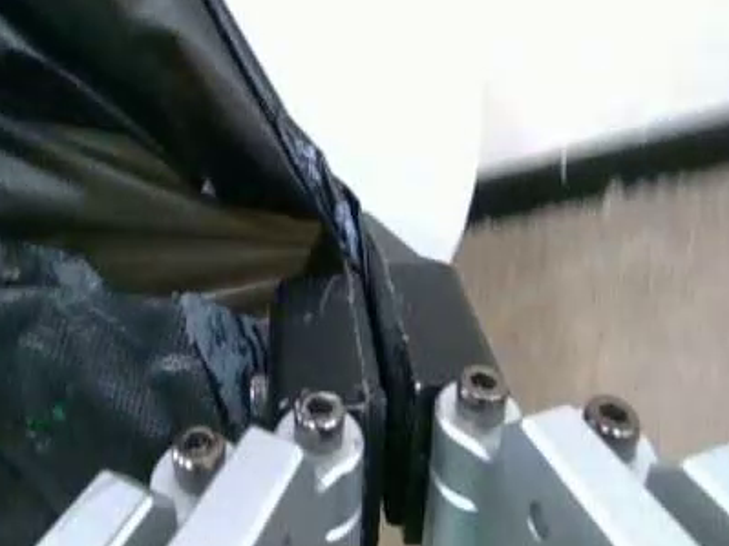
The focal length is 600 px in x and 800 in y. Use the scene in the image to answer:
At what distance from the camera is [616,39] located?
0.58 meters

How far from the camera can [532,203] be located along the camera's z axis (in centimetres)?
68.0

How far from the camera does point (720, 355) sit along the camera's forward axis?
21.62 inches

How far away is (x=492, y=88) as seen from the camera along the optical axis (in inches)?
23.92

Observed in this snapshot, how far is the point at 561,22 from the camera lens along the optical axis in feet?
1.86

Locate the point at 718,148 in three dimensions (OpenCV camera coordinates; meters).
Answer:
(0.347, -0.093, 0.635)

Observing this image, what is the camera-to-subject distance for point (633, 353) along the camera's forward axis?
571mm

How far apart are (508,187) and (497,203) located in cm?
1.9

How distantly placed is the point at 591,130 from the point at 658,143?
0.219 ft

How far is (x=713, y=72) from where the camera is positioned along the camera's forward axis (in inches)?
23.34

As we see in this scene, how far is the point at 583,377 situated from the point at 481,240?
168mm

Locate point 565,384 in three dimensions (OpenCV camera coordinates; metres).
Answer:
(0.180, 0.076, 0.576)

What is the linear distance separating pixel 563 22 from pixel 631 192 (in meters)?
0.17

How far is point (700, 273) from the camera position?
0.59 metres

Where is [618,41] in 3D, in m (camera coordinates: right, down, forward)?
(0.230, -0.161, 0.576)

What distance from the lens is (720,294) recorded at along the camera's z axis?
0.57m

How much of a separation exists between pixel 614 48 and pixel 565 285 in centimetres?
17.5
